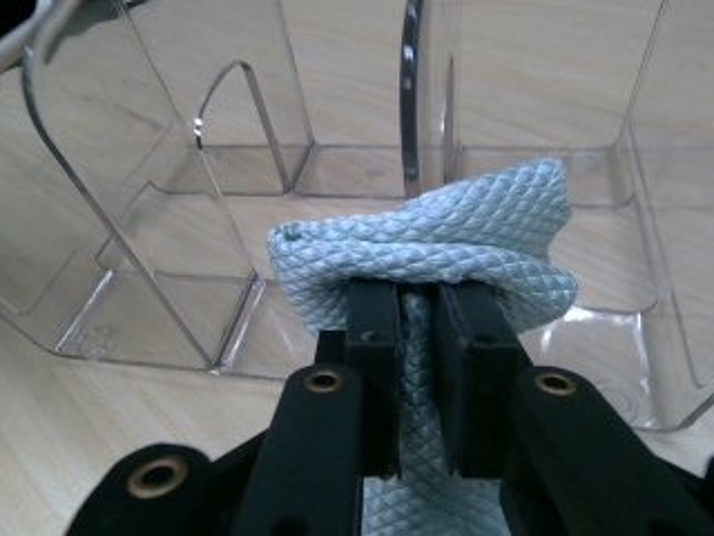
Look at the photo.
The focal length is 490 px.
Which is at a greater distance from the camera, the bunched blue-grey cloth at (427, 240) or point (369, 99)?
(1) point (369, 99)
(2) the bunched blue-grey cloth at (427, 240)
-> (1) point (369, 99)
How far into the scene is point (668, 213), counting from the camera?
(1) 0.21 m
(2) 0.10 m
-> (1) 0.21 m
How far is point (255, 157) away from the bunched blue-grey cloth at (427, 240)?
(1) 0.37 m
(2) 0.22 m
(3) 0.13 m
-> (2) 0.22 m
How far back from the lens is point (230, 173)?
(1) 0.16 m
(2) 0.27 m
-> (2) 0.27 m
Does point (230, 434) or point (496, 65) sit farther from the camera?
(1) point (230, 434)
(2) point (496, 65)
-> (2) point (496, 65)
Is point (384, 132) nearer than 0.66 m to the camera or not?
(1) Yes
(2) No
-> (1) Yes
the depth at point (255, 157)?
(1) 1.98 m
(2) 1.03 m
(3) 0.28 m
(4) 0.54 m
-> (3) 0.28 m
